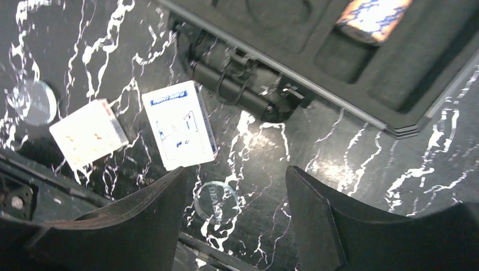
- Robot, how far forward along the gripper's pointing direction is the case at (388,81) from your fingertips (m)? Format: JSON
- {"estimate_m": 0.096}
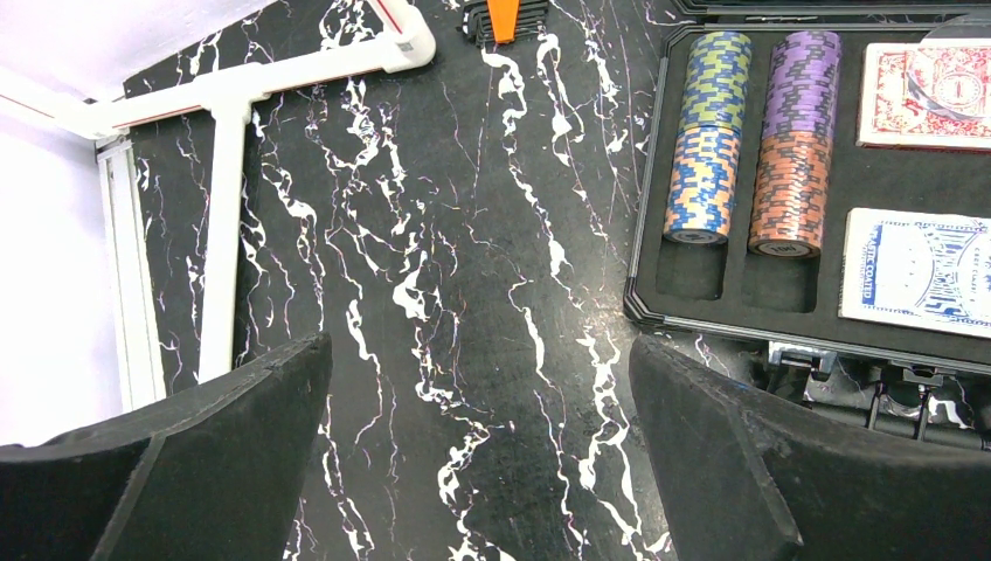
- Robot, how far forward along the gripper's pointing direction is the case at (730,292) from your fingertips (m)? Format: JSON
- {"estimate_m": 0.113}
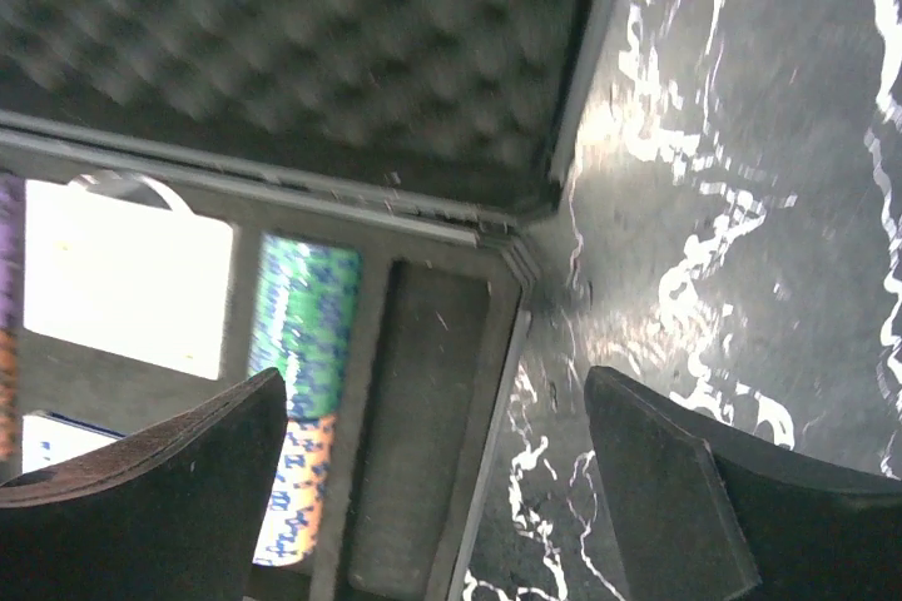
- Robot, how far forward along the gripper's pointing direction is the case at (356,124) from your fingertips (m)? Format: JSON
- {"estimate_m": 0.095}
